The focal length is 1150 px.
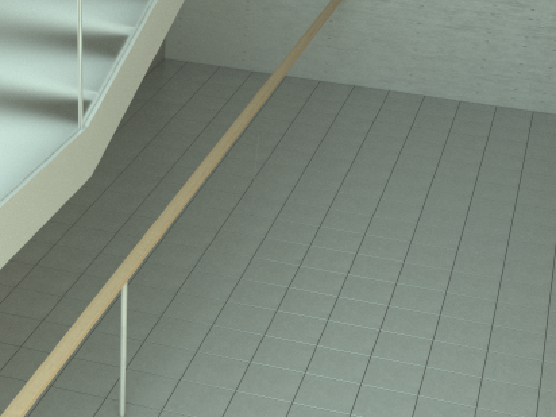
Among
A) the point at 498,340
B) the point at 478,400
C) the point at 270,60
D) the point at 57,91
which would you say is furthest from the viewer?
the point at 270,60

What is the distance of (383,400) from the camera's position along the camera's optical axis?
20.8 ft

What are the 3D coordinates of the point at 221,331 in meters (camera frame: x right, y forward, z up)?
(-0.33, 6.88, -0.73)

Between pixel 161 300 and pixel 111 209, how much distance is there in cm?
135

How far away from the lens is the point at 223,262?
7.70 m

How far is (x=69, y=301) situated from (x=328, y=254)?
1865 millimetres

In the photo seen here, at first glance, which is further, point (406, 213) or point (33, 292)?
point (406, 213)

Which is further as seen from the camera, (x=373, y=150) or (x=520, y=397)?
(x=373, y=150)

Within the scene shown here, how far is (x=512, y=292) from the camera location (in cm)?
765

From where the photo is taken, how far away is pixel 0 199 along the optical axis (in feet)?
14.3

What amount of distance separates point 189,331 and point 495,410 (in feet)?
6.03

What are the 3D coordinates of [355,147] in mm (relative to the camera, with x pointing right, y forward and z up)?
(618, 9751, 457)

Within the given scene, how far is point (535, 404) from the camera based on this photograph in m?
6.44

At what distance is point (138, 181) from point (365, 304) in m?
2.31

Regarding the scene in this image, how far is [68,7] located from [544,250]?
14.9ft

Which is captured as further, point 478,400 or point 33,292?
point 33,292

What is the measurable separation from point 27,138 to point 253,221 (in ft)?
12.7

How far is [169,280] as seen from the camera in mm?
7414

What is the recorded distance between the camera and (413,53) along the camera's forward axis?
10.9 m

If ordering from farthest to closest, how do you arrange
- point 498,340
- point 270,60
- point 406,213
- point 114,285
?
point 270,60 > point 406,213 > point 498,340 > point 114,285

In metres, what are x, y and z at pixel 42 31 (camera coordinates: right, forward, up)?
(-0.90, 4.55, 0.66)

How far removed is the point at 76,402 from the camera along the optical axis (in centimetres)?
605

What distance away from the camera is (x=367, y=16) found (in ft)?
35.8
